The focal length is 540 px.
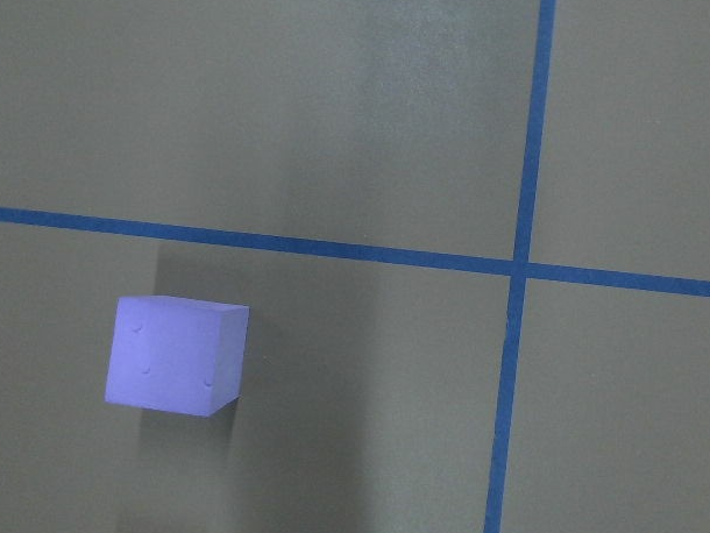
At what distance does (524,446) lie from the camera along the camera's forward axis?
349mm

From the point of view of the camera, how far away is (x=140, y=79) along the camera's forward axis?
1.227ft

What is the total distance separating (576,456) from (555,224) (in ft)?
0.498

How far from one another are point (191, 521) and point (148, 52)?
323 millimetres

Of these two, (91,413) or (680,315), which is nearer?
(680,315)

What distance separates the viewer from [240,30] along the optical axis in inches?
14.59

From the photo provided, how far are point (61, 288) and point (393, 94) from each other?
0.870 ft

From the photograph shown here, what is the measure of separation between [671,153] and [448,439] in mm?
237

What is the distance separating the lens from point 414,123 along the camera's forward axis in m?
0.361

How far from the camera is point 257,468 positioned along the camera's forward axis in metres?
0.359

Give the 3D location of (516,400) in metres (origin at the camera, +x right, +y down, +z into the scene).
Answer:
(0.105, 0.088, 0.350)

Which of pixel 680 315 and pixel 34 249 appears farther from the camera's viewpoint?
pixel 34 249

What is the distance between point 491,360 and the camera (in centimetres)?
35.2

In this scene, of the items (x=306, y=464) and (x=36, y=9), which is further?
(x=36, y=9)

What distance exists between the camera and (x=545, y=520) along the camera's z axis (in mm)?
347

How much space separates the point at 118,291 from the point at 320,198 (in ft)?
0.505

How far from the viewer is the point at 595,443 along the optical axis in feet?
1.136

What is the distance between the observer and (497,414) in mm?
351

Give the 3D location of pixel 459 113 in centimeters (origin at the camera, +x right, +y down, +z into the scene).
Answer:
(7.0, -10.2, 35.9)

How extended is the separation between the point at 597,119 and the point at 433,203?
0.120 meters

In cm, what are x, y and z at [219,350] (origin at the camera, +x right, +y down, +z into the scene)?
(-7.8, 4.9, 30.9)
